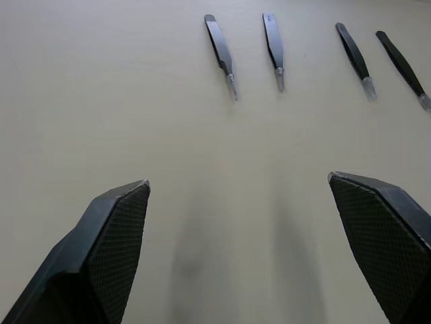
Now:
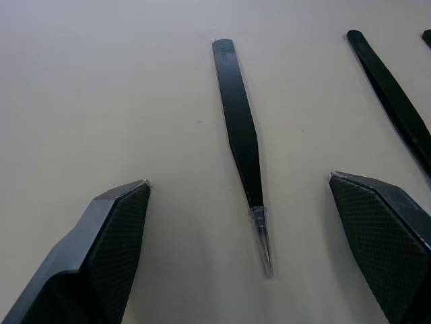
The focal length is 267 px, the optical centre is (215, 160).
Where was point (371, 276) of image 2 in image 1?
on the gripper
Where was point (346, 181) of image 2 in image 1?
on the gripper
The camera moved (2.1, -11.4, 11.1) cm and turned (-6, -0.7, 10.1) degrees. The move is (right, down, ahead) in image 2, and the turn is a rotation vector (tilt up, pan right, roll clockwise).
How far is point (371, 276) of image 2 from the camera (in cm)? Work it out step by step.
Match in image 1: it moves with the camera, so can't triangulate
Depth: about 7.5 cm
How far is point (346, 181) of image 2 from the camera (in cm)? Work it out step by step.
Match in image 1: it moves with the camera, so can't triangulate
Depth: about 8.6 cm
